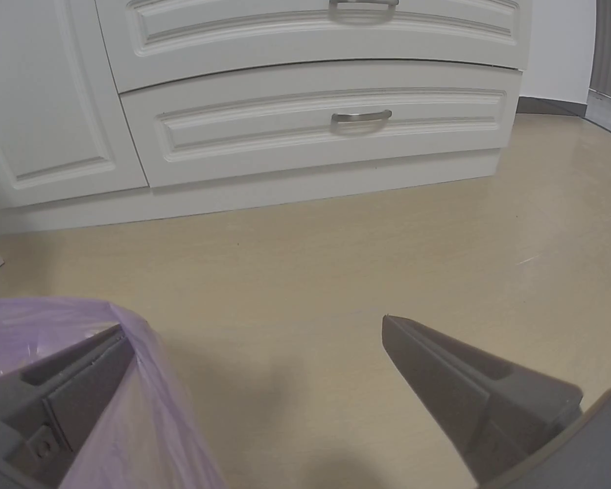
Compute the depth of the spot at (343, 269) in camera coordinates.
roughly 38.2 cm

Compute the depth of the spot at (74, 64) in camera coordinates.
roughly 22.5 cm

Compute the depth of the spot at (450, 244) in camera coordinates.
roughly 41.2 cm

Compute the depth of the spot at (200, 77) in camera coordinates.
roughly 30.0 cm

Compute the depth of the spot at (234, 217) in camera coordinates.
roughly 47.3 cm

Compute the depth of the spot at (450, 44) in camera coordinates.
roughly 32.4 cm

